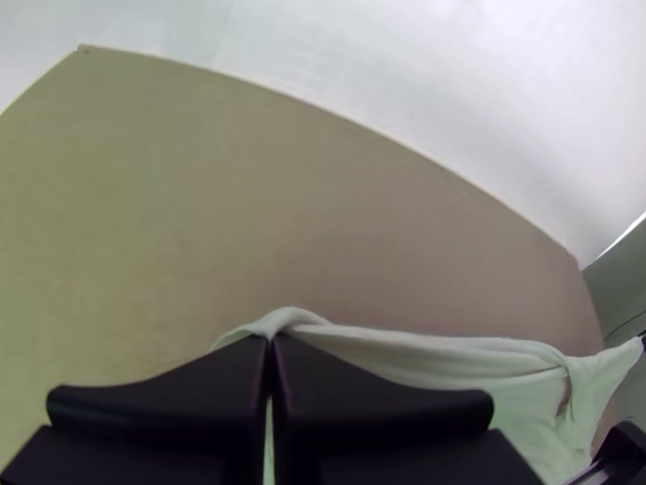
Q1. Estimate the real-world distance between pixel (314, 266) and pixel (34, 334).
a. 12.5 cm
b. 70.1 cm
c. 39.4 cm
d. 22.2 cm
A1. d

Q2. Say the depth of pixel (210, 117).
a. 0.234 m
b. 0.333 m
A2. b

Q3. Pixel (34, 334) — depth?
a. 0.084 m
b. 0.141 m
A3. b

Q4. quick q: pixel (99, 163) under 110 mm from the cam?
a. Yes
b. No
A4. b

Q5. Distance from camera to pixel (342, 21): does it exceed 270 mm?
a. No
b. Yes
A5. b

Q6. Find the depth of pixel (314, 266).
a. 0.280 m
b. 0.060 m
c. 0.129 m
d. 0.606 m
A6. a

